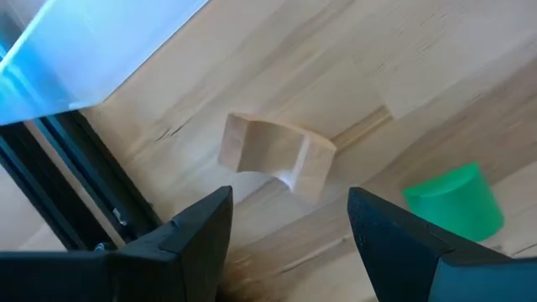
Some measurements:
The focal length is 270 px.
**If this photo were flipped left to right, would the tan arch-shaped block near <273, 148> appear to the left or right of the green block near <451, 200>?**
Right.

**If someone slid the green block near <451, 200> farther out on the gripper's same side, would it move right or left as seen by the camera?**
Right.

